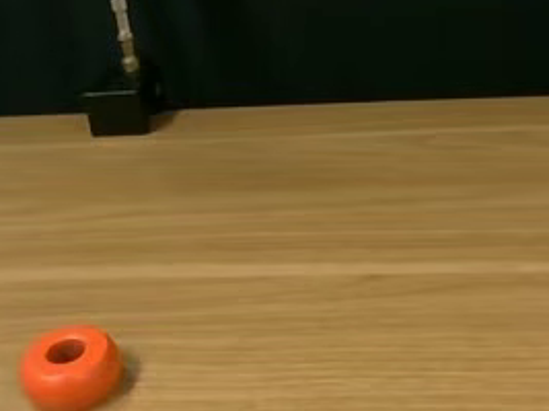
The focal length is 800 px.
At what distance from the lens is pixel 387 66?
72.8 centimetres

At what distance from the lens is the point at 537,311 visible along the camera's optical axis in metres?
0.369

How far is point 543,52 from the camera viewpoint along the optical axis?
0.693m

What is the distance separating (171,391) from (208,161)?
9.16 inches

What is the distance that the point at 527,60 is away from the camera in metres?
0.700

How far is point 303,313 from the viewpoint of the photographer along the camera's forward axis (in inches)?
15.23

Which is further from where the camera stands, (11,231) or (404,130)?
(404,130)

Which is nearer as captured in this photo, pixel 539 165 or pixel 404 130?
pixel 539 165

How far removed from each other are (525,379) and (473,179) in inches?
7.29

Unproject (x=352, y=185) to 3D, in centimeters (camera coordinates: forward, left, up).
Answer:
(49.9, -4.9, 1.2)

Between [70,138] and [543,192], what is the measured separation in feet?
1.142

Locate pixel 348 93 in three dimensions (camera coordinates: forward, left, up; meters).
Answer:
(0.747, -0.069, 0.103)

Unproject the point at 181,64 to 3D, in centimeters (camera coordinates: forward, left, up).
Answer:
(76.7, 8.7, 13.3)

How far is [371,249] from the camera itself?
0.433m

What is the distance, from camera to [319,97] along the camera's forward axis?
0.755 metres

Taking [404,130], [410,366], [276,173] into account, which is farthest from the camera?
[404,130]

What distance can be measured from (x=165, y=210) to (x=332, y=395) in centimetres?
20.2

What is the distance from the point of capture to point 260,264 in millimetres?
431

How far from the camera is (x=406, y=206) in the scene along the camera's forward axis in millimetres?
468

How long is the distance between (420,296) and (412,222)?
0.073 meters

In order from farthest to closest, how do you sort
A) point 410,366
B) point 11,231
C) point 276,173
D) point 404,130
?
point 404,130
point 276,173
point 11,231
point 410,366

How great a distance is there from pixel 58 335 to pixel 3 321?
0.218ft
